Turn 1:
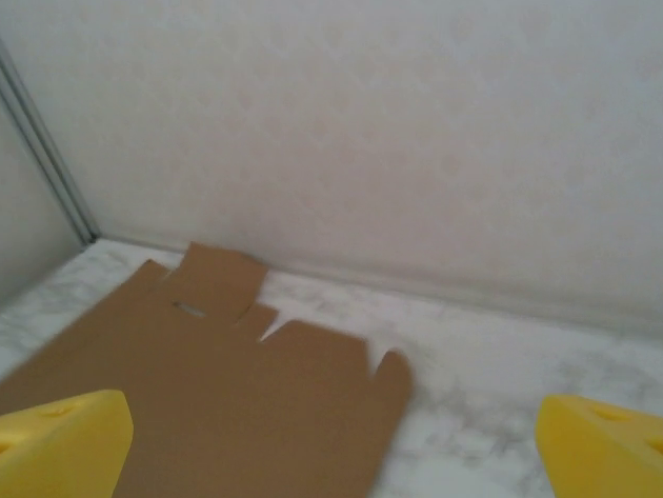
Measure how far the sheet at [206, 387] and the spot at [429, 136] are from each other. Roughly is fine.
15 inches.

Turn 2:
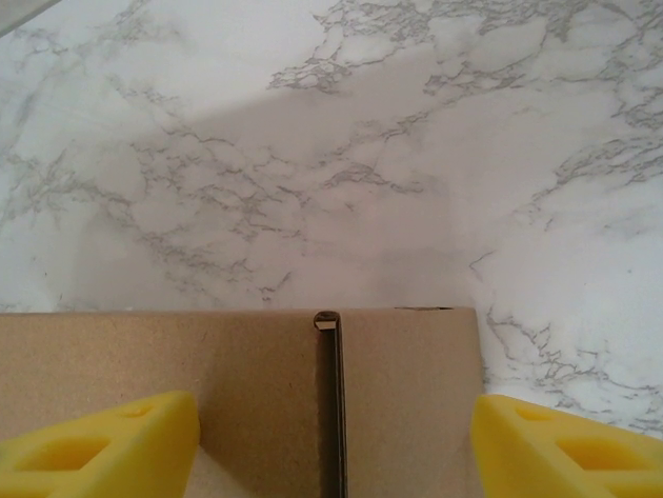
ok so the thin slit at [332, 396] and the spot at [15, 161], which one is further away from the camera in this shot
The spot at [15, 161].

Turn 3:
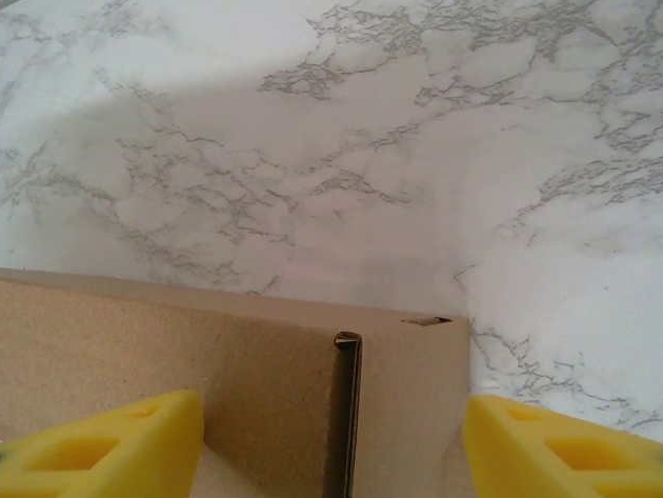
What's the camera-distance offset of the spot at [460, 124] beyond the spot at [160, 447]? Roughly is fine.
6 inches.

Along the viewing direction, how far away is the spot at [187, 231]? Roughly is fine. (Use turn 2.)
13 inches.

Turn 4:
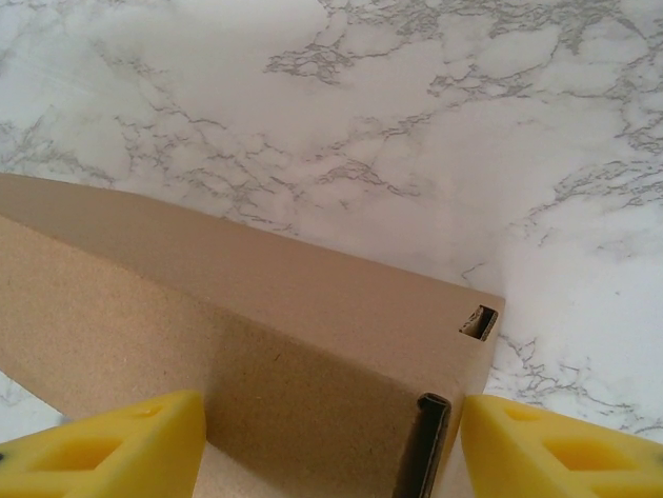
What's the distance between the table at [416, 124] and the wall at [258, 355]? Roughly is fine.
7 inches.

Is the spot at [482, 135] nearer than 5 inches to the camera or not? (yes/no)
No.

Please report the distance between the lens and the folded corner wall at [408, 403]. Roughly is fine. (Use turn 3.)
4 inches.

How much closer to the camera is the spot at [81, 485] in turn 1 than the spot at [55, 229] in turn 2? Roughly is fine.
13 inches.

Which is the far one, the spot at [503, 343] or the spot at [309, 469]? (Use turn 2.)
The spot at [503, 343].

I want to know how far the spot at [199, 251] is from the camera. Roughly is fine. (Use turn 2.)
13 inches.

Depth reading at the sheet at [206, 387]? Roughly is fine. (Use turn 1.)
19 inches.

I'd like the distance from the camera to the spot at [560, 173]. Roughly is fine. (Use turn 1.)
17 inches.

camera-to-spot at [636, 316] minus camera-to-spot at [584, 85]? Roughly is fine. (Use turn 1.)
5 inches.

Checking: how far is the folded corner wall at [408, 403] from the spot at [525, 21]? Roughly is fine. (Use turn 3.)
8 inches.

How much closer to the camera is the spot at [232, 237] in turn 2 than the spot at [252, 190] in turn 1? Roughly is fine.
12 inches.

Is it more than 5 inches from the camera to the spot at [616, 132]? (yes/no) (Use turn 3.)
Yes.

